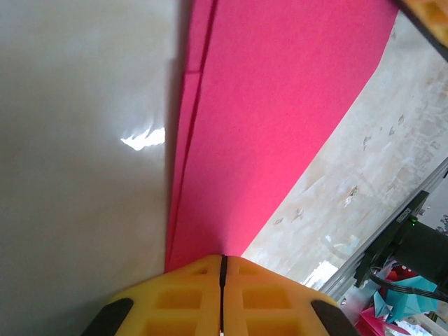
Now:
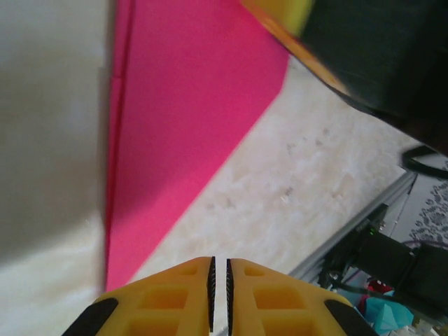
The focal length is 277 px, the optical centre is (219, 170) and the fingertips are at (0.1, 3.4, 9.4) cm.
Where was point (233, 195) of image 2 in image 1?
[303, 204]
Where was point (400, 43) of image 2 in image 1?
out of view
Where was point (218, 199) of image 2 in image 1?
[288, 211]
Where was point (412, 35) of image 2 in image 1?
out of view
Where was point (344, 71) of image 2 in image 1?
out of view
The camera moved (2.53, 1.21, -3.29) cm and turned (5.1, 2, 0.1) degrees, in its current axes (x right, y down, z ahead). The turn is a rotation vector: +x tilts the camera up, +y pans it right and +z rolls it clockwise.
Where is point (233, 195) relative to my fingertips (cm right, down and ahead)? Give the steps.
Same point in image 1: (303, 204)
Lens distortion: small
Corrected for the turn = (303, 204) rotated by (-5.1, -2, -0.1) degrees = (294, 229)
Shift in x = 294 - 233 = 61 px
Pixels from centre = 294 - 219 = 75 px
Depth = (focal length * move right - pixels from centre * move ahead) / shift = (277 * 2.53 - 75 * (-3.29)) / 61 = (700.81 - (-246.75)) / 61 = 947.56 / 61 = 15.5 cm
Right of the camera = (x - centre x) * depth / focal length = (233 - 219) * 15.5 / 277 = 0.8 cm
Down from the camera = (y - centre y) * depth / focal length = (195 - 170) * 15.5 / 277 = 1.4 cm
From the fingertips = (right, down, depth) - fingertips = (0.8, 1.4, 15.5) - (0.1, 3.4, 9.4) = (0.7, -2.0, 6.1) cm
Between the fingers? no
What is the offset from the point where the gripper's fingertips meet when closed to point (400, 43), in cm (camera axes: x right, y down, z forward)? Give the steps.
Same point in image 1: out of view, so can't triangulate
Estimated depth ~ 7.6 cm
Right of the camera ~ 5.1 cm
Down from the camera ~ -3.6 cm
From the fingertips = (right, down, depth) - fingertips = (5.1, -3.6, 7.6) - (0.1, 3.4, 9.4) = (5.0, -7.0, -1.8) cm
Between the fingers? no
